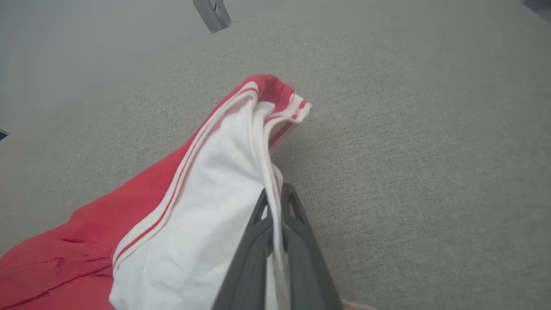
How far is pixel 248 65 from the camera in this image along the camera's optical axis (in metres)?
0.256

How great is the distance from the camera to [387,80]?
186mm

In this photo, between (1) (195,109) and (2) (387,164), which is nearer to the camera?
(2) (387,164)

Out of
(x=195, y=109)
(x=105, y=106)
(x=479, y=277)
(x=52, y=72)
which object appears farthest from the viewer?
(x=52, y=72)

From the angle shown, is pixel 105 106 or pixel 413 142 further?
pixel 105 106

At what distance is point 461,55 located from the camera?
180 mm

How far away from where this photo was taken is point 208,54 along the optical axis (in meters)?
0.301

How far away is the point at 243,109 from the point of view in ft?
0.333

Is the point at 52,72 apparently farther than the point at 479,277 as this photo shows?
Yes

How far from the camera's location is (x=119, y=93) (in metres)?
0.331

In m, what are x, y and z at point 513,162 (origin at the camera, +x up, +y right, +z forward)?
(-0.005, 0.151, 0.127)

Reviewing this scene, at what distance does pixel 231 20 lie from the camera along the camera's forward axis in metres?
0.593

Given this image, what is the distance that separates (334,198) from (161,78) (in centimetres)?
29.6

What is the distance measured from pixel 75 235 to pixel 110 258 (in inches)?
1.78

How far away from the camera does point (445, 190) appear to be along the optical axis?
132 mm

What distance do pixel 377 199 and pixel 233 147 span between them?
0.102 m

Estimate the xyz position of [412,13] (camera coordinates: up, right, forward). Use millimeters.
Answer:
(157, 153, 229)

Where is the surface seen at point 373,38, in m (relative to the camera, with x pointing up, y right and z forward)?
(0.122, 0.104, 0.220)

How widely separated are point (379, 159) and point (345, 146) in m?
0.026

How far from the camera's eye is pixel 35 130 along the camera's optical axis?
388 mm

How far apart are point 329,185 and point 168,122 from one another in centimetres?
19.4

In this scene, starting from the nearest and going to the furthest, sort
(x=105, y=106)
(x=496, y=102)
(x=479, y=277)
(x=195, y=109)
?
(x=479, y=277) → (x=496, y=102) → (x=195, y=109) → (x=105, y=106)

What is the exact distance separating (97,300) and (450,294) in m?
0.231
